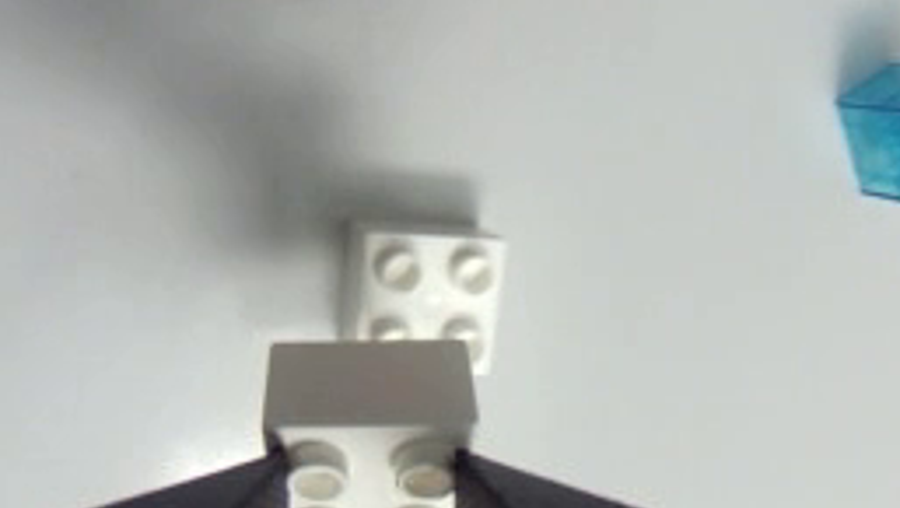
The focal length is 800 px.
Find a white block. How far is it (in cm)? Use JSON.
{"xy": [425, 271], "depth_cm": 17.0}
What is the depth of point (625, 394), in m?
0.21
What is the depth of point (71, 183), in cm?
16.8
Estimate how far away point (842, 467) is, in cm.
24.0
